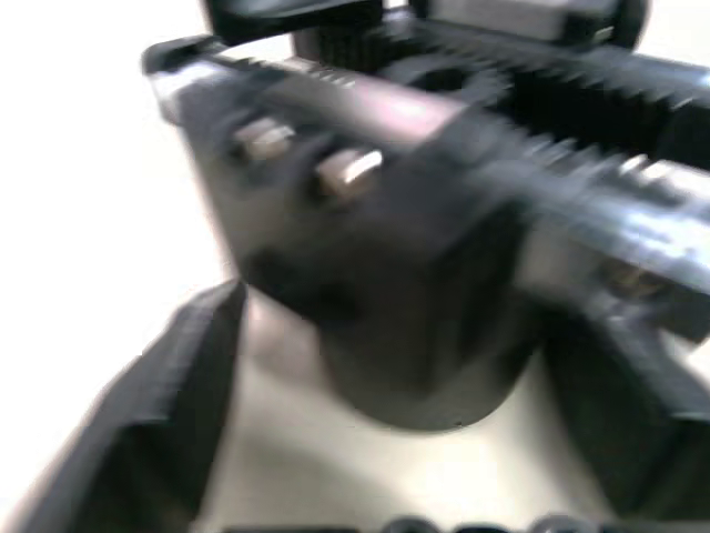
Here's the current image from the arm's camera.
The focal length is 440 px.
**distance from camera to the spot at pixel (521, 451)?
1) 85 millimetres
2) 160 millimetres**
1) 85 millimetres

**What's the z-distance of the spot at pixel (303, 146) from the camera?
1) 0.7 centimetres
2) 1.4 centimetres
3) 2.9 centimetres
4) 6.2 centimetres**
4) 6.2 centimetres

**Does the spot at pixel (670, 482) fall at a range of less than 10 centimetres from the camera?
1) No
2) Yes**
2) Yes

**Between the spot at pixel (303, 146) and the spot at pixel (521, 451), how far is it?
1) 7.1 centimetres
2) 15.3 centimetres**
1) 7.1 centimetres

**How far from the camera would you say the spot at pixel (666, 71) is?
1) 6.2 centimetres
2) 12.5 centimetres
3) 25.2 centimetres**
1) 6.2 centimetres

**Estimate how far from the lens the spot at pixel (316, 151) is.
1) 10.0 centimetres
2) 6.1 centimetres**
2) 6.1 centimetres

